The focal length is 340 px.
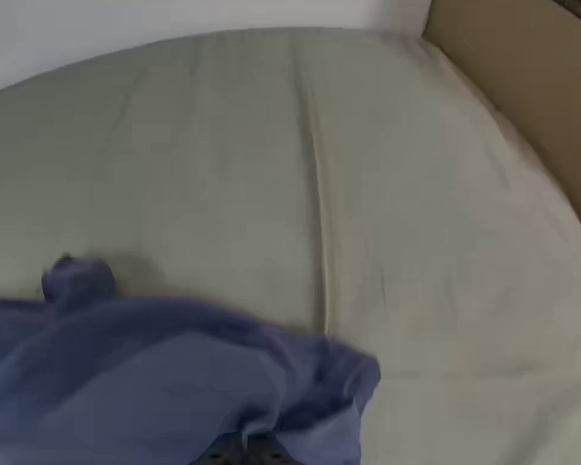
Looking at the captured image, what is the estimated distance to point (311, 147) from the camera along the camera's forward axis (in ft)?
0.985

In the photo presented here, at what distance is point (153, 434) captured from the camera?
0.140m

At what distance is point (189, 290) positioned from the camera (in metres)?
0.207

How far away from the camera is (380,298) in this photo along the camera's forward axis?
21.5cm

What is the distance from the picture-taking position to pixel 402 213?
262 mm

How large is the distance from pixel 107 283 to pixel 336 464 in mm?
171

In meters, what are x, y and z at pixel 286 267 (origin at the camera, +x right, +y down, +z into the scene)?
(-0.002, 0.023, 0.223)

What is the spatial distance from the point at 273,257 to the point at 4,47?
0.579 m

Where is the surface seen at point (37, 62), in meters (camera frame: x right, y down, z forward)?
(-0.403, -0.311, 0.428)

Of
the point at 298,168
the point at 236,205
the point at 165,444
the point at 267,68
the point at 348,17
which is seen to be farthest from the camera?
the point at 348,17

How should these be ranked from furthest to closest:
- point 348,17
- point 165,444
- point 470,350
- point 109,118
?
point 348,17, point 109,118, point 470,350, point 165,444

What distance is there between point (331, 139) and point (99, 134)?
0.749 ft

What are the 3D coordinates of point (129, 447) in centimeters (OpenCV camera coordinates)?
(-8.1, 10.8, 13.5)

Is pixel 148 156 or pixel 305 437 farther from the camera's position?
pixel 148 156

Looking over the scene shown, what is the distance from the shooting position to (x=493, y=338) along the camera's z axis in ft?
0.670

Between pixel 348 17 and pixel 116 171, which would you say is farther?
pixel 348 17

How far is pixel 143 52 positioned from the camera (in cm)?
43.0

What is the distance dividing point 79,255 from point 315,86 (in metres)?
0.300

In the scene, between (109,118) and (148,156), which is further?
(109,118)

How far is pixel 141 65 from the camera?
402 millimetres

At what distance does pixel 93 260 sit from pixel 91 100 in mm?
253

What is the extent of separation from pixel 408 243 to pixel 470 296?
0.196 ft

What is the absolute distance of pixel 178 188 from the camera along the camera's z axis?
261 mm
